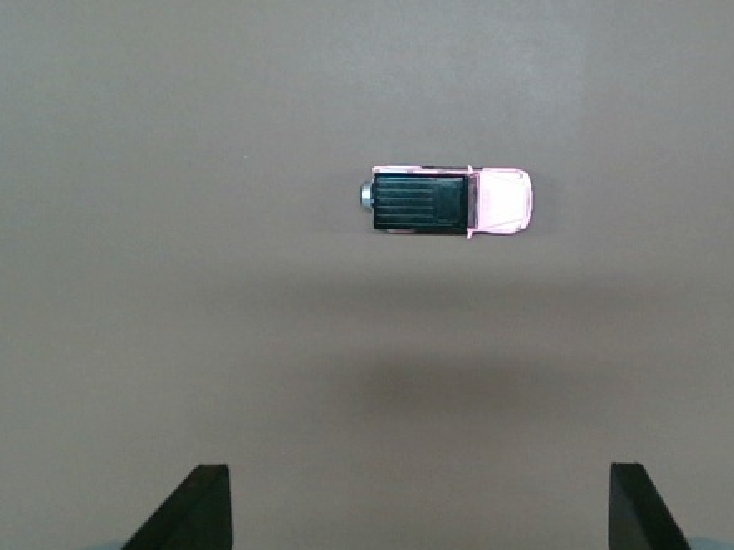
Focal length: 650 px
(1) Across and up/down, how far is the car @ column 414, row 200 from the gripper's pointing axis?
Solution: It's 2.6 centimetres left and 5.9 centimetres up in the gripper's frame.
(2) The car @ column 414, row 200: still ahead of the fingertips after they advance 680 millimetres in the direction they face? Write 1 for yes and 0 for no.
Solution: 0
